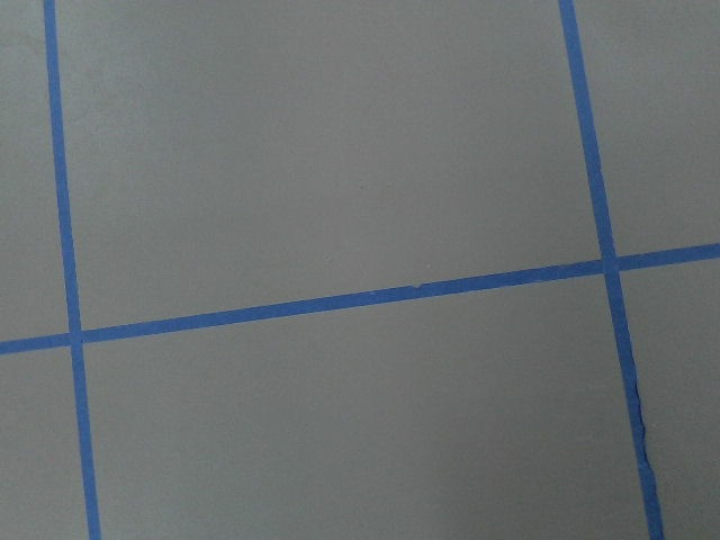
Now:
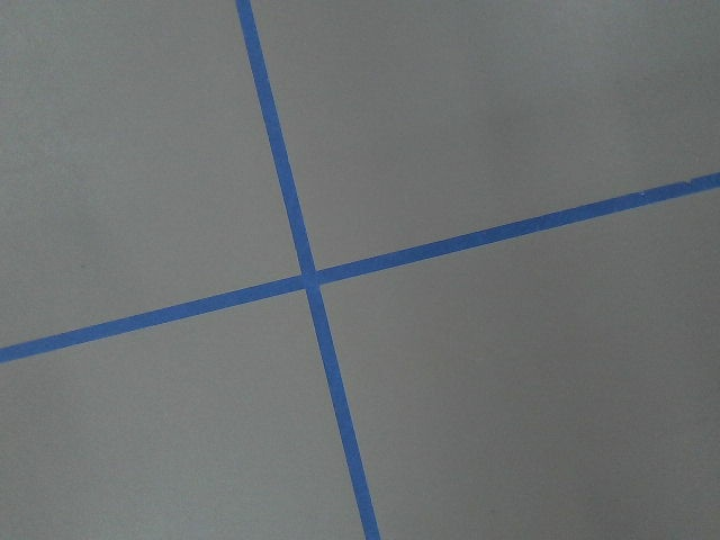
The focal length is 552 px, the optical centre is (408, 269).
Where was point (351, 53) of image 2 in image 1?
[135, 142]
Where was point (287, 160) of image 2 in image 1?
[71, 231]
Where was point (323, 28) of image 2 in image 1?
[115, 119]
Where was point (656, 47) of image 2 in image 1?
[403, 158]
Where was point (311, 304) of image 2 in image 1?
[73, 358]
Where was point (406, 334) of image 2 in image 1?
[149, 397]
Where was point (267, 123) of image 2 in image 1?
[59, 197]
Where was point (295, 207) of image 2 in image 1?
[72, 273]
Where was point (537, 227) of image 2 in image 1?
[273, 314]
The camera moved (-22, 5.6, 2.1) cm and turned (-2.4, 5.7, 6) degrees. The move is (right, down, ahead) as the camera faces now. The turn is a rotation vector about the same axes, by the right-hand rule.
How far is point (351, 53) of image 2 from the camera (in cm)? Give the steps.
In image 1: (135, 142)
Lens distortion: small
Corrected for the turn = (135, 142) rotated by (2.4, -5.7, -6) degrees = (46, 144)
Shift in x = 46 - 351 = -305 px
Pixels from centre = 46 - 408 = -362 px
Depth = (focal length * move right - pixels from centre * move ahead) / shift = (552 * (-22) - (-362) * 2.1) / (-305) = (-12144 - (-760.2)) / (-305) = -11383.8 / (-305) = 37.3 cm
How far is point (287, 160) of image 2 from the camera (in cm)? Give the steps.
In image 1: (71, 231)
Lens distortion: small
Corrected for the turn = (71, 231) rotated by (2.4, -5.7, -6) degrees = (-14, 245)
Shift in x = -14 - 287 = -301 px
Pixels from centre = -14 - 408 = -422 px
Depth = (focal length * move right - pixels from centre * move ahead) / shift = (552 * (-22) - (-422) * 2.1) / (-301) = (-12144 - (-886.2)) / (-301) = -11257.8 / (-301) = 37.4 cm
